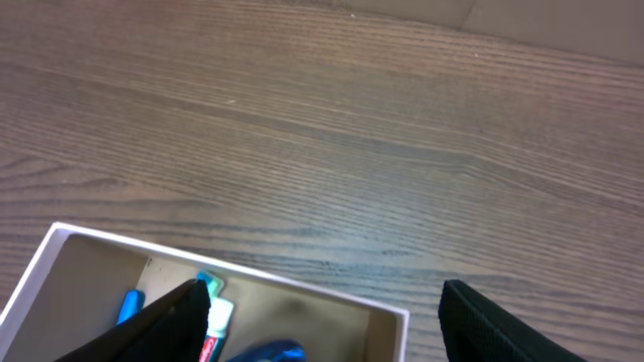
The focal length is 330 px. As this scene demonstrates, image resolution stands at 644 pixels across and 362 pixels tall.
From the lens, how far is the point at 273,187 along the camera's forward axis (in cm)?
28.5

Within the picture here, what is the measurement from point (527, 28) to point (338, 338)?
0.353m

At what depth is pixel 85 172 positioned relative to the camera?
0.287m

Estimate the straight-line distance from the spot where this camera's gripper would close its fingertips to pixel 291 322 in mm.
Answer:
168

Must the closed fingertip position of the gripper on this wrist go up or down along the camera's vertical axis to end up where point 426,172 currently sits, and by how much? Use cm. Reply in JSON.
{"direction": "up", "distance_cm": 4.1}

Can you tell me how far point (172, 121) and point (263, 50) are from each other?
11.8cm

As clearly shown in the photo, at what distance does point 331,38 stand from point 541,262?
29.0cm

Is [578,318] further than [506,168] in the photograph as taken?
No

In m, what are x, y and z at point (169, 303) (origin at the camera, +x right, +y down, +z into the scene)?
(-0.035, 0.029, 0.077)

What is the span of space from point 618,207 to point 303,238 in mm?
277

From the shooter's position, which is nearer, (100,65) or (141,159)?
(141,159)

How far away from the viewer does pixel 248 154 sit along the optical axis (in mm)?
297

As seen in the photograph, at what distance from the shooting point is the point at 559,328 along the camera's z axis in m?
0.247

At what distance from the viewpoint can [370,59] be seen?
33.9 cm

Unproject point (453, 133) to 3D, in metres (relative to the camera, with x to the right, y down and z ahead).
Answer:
(0.127, -0.044, 0.308)

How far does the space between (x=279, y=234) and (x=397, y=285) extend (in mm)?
103

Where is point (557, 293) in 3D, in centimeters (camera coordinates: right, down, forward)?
(18.9, 9.0, 25.6)

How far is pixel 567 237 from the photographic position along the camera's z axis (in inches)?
10.74

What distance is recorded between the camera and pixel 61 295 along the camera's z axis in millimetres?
186

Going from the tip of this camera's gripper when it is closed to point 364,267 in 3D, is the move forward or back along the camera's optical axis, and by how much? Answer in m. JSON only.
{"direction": "forward", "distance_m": 0.167}

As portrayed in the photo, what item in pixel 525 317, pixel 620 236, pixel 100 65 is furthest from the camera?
pixel 100 65

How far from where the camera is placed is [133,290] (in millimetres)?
249

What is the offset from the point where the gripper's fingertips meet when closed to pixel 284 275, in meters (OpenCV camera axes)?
(-0.027, 0.041, 0.163)

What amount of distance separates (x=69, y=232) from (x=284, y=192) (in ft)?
0.500

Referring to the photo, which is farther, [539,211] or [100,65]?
[100,65]

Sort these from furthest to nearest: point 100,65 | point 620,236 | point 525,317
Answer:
point 100,65, point 620,236, point 525,317

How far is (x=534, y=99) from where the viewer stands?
12.78 inches
